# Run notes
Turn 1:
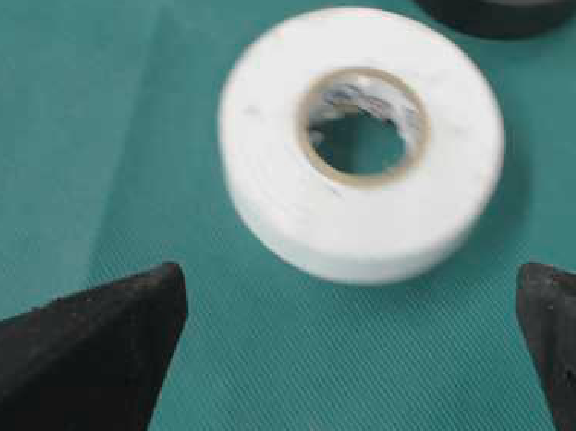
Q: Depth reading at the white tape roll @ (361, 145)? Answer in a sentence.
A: In this image, the depth of the white tape roll @ (361, 145) is roughly 28.5 centimeters.
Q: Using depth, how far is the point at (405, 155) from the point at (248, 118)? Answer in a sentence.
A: The segment joining the point at (405, 155) and the point at (248, 118) has a length of 4.8 centimeters.
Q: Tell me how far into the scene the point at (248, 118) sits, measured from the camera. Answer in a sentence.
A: The distance between the lens and the point at (248, 118) is 26.7 centimeters.
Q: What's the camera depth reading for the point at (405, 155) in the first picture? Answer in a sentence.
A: The distance from the camera to the point at (405, 155) in the first picture comes out to 28.3 centimeters.
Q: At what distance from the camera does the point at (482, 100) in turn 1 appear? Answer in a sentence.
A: The distance from the camera to the point at (482, 100) in turn 1 comes out to 27.2 centimeters.
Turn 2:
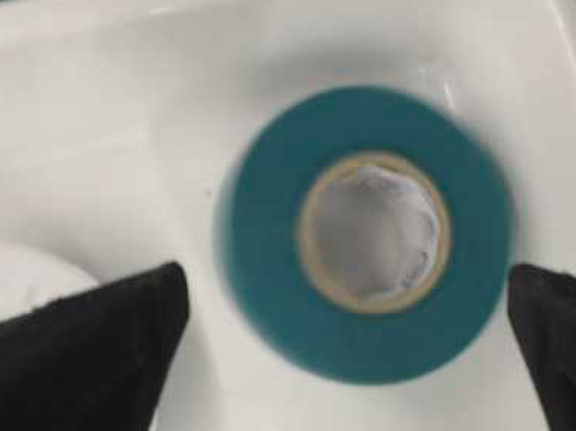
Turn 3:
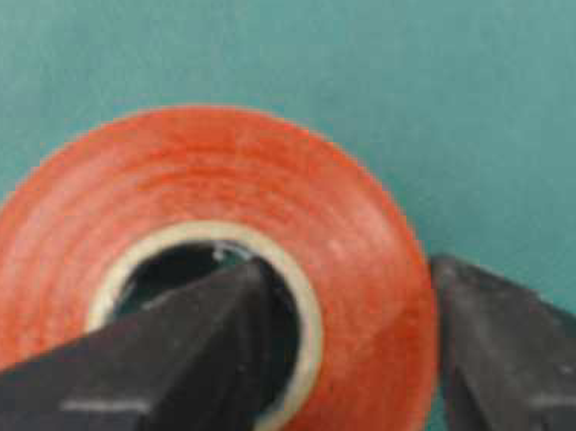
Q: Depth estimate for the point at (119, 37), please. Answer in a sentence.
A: The point at (119, 37) is at a depth of 17.1 centimeters.
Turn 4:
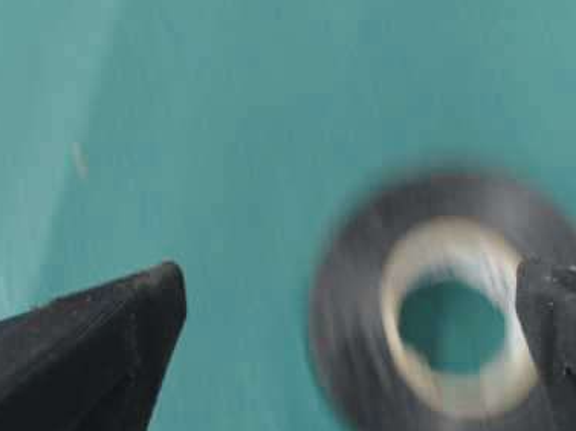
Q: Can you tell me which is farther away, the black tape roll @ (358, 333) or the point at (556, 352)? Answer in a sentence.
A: In this photo, of the black tape roll @ (358, 333) and the point at (556, 352), the more distant one is the black tape roll @ (358, 333).
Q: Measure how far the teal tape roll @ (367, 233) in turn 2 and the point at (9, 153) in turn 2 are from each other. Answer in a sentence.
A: The vector from the teal tape roll @ (367, 233) in turn 2 to the point at (9, 153) in turn 2 has a length of 9.0 centimeters.
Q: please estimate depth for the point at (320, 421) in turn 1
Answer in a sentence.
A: Along the camera's viewing axis, the point at (320, 421) in turn 1 is 25.1 centimeters out.
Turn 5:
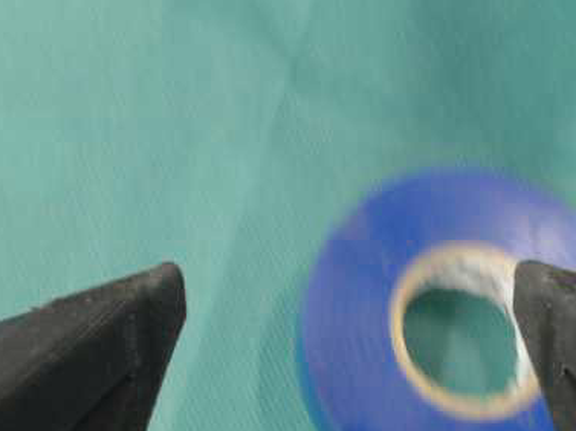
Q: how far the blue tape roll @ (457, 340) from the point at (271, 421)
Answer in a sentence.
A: In the real scene, the blue tape roll @ (457, 340) and the point at (271, 421) are separated by 4.7 centimeters, point to point.
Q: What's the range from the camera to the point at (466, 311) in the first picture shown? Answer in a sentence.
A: The distance from the camera to the point at (466, 311) in the first picture shown is 26.4 centimeters.
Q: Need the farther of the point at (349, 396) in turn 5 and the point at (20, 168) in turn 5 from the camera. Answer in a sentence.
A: Between the point at (20, 168) in turn 5 and the point at (349, 396) in turn 5, the one that lies farther from the camera is the point at (20, 168) in turn 5.
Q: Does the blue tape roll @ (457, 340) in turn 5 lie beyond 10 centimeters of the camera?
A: Yes.
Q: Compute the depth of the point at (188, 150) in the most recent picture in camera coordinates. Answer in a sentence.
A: The z-distance from the camera to the point at (188, 150) in the most recent picture is 23.8 centimeters.
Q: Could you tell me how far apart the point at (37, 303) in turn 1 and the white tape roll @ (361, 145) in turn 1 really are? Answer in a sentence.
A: The vector from the point at (37, 303) in turn 1 to the white tape roll @ (361, 145) in turn 1 has a length of 9.9 centimeters.
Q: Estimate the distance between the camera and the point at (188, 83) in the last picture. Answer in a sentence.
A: The z-distance from the camera to the point at (188, 83) in the last picture is 24.5 centimeters.
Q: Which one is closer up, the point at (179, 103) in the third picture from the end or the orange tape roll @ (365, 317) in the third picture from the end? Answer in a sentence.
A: For the point at (179, 103) in the third picture from the end versus the orange tape roll @ (365, 317) in the third picture from the end, closer to the camera is the orange tape roll @ (365, 317) in the third picture from the end.
